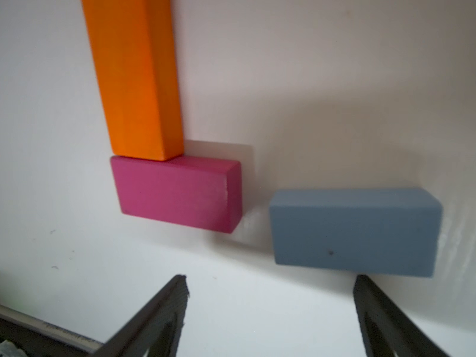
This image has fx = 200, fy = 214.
How should I move — left/right, up/down — so the gripper aims at the grey-blue block seen at (353, 231)? [millimetres]
right by 32, up by 36
How should I move — left/right, up/down — so the gripper aims at the magenta block seen at (174, 193)? [millimetres]
left by 44, up by 40
In the approach direction, what's the distance between the fingertips and the magenta block seen at (174, 193)? [millimetres] Digits only.
16
